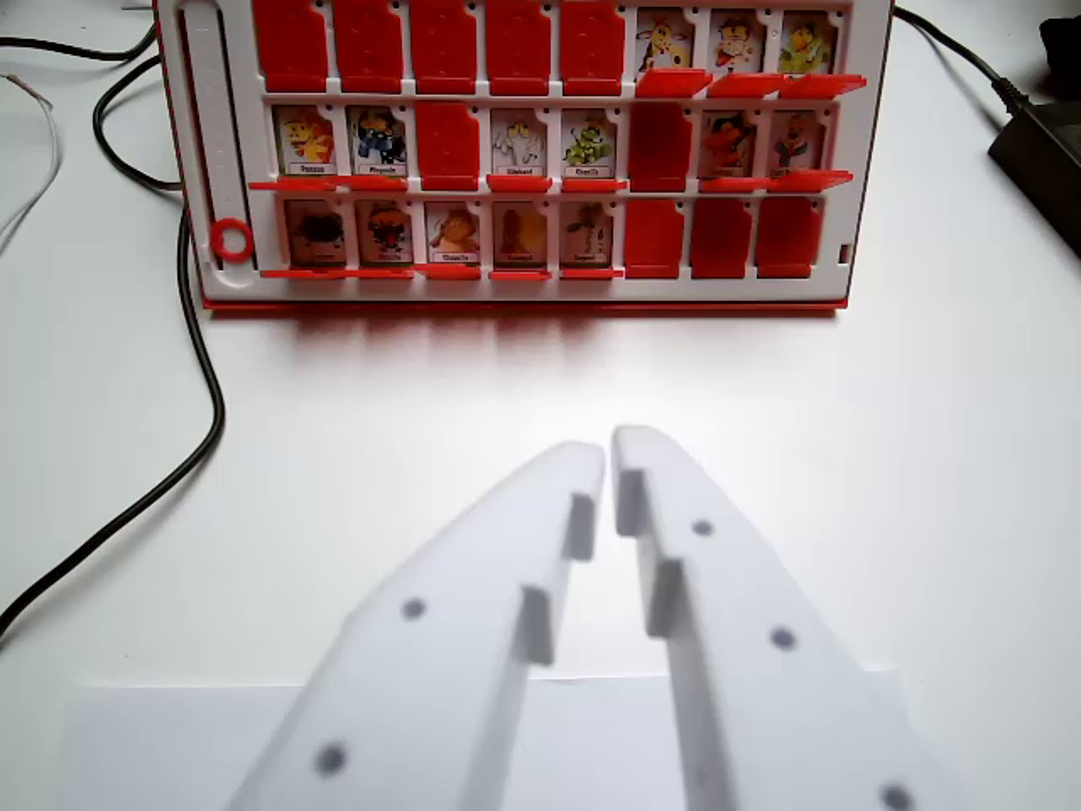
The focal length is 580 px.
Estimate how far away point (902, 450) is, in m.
0.26
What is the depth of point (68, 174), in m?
0.32
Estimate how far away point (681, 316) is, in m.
0.29
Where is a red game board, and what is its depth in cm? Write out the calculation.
Location: (524, 152)
Opposite edges: (179, 156), (869, 156)
Span in pixels = 869 − 179 = 690 px
Physical span ≈ 30.3 cm
Depth = focal length × physical span / span in pixels = 580 × 30.3 / 690 = 25.5 cm
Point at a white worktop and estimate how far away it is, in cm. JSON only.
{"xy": [879, 389], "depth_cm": 27.3}
